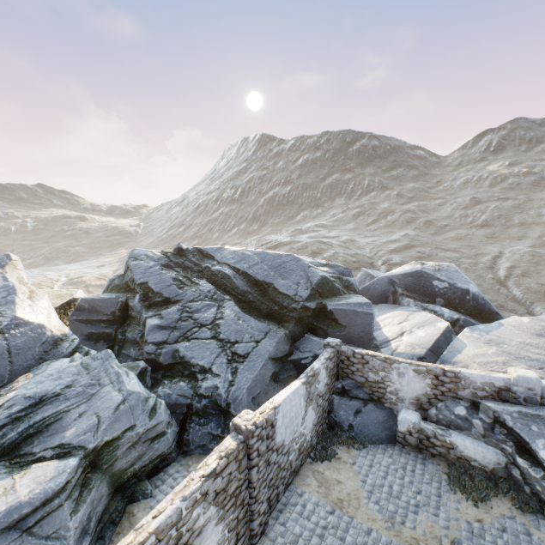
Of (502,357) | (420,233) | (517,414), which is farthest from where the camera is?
(420,233)

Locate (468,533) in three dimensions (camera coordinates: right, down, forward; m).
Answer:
(5.16, 6.88, 7.23)

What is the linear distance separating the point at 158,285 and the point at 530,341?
1837 centimetres

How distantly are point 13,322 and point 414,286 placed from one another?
2130 centimetres

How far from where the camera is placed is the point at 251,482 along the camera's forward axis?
679cm

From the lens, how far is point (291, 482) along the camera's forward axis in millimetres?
8784

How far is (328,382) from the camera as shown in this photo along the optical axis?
1106 centimetres

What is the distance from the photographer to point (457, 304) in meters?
17.2

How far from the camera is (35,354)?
35.2 feet

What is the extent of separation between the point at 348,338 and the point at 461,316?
7.01m

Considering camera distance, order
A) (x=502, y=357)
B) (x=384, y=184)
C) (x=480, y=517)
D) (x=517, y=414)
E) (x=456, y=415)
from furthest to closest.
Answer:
(x=384, y=184)
(x=502, y=357)
(x=456, y=415)
(x=517, y=414)
(x=480, y=517)

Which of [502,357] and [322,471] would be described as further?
[502,357]

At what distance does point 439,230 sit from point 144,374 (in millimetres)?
52621

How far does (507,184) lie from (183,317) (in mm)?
75481

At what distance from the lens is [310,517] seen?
304 inches

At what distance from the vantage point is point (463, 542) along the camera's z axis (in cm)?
701

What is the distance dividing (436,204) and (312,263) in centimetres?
5741

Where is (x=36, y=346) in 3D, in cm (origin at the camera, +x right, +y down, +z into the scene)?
(-933, 292, 1084)

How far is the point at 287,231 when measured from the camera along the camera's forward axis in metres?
65.5

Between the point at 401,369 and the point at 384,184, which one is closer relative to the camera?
the point at 401,369

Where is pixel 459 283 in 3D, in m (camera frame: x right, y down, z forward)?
(11.81, 0.71, 17.34)

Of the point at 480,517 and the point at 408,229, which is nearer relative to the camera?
the point at 480,517

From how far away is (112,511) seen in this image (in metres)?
7.75
